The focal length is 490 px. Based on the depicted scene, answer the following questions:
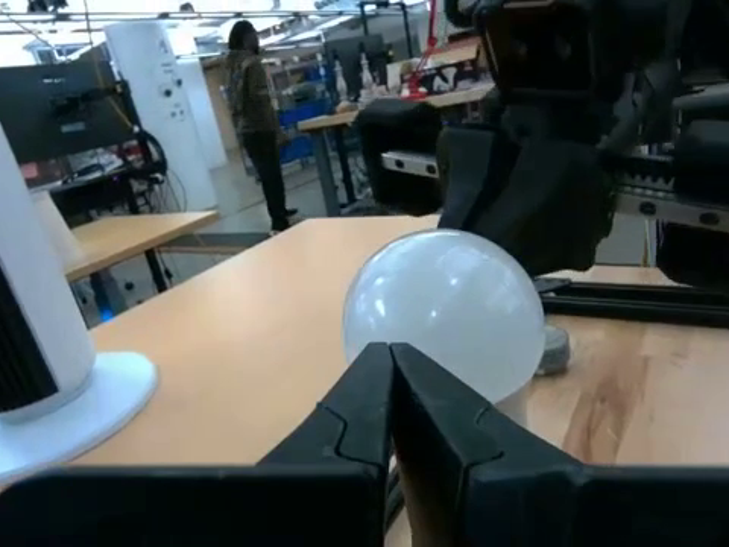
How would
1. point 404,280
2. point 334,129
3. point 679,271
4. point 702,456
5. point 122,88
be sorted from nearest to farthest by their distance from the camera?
point 404,280
point 679,271
point 702,456
point 122,88
point 334,129

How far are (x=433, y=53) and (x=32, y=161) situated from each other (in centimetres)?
191.3

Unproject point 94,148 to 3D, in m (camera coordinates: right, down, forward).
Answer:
(-1.271, -0.590, 2.256)

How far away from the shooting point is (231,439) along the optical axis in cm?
54.8

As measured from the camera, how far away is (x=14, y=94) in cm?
204.2

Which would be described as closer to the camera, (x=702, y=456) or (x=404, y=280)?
(x=404, y=280)

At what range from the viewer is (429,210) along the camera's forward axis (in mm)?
274

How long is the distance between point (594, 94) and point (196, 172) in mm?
5357

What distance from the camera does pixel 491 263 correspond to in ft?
0.480

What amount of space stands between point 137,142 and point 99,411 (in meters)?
2.041

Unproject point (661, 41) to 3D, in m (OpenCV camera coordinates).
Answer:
(0.118, -0.092, 0.200)

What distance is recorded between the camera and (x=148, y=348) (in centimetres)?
81.5

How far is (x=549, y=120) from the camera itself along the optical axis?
0.207 m

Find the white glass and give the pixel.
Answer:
[444,322]

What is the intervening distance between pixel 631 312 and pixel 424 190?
481 millimetres

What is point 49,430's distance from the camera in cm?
59.7

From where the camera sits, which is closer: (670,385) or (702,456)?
(702,456)

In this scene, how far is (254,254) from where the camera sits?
4.028 feet
